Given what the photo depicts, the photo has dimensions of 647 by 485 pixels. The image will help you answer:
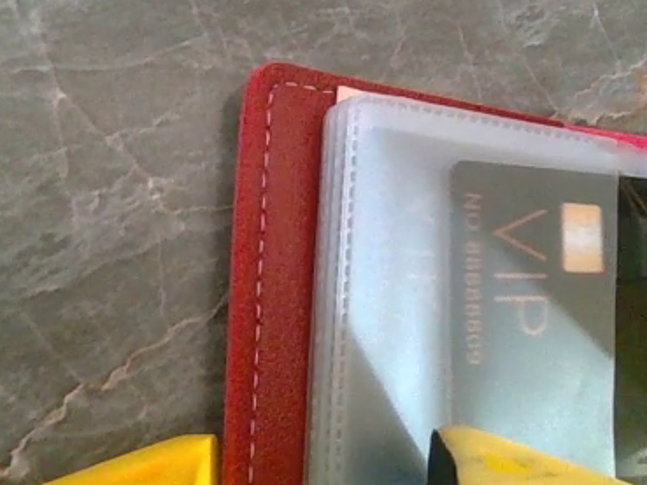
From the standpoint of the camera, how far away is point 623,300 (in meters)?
0.115

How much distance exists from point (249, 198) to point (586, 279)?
0.186 ft

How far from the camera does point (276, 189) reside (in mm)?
96

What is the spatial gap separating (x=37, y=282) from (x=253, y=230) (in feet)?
0.094

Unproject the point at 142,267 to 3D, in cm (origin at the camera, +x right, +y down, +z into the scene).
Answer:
(-2.4, 0.3, 9.4)

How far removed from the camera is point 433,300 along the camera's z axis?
0.327 ft

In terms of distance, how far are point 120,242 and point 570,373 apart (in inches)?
2.81

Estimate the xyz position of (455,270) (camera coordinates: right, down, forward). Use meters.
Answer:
(0.019, 0.004, 0.101)

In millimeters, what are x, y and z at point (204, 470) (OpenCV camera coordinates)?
(-14, 26, 81)

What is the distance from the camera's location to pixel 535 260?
108mm

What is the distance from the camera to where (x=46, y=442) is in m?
0.088

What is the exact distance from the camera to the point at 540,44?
0.123 metres

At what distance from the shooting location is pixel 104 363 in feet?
0.298

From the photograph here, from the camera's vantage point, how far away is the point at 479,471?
0.077m

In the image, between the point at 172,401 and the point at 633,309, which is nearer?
the point at 172,401

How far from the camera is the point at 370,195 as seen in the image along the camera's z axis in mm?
96

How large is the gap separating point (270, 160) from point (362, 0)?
0.110 feet

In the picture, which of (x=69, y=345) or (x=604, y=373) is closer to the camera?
(x=69, y=345)

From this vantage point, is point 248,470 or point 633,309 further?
point 633,309

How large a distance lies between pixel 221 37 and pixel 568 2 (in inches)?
2.67
